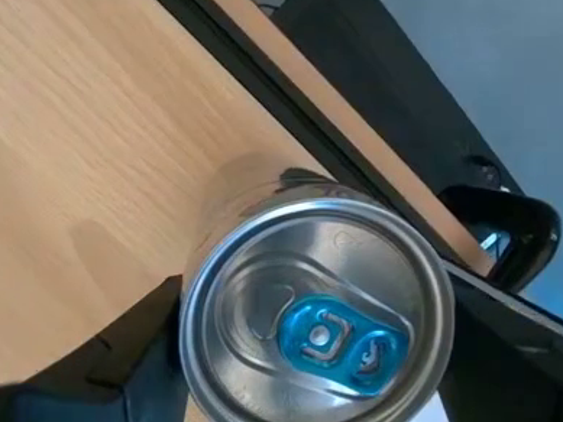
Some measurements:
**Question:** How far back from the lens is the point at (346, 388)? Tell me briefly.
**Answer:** The range from the camera to the point at (346, 388) is 0.086 m.

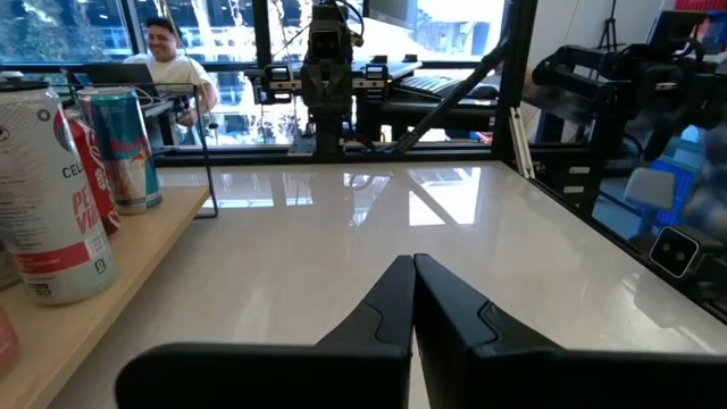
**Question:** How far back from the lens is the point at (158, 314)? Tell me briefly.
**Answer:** The range from the camera to the point at (158, 314) is 0.334 m.

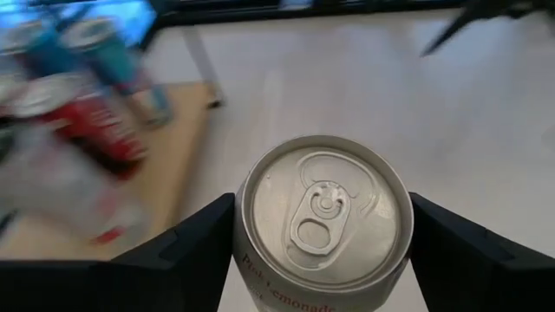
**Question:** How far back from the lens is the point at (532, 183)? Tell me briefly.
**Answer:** The range from the camera to the point at (532, 183) is 0.315 m.

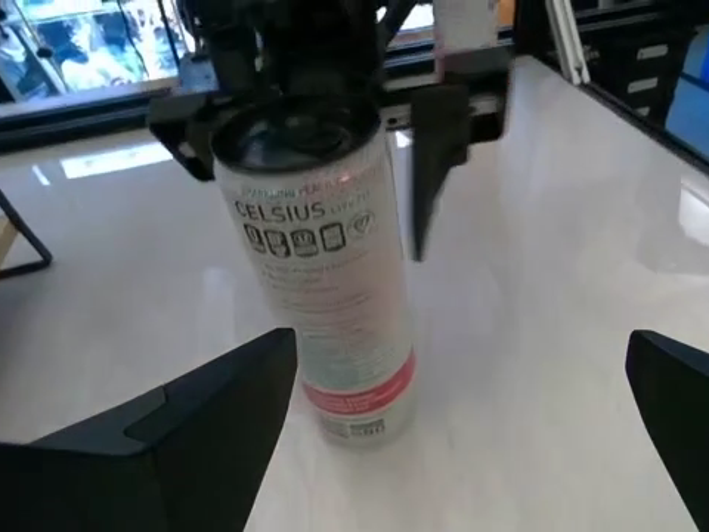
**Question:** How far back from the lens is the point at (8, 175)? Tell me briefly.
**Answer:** The range from the camera to the point at (8, 175) is 0.518 m.

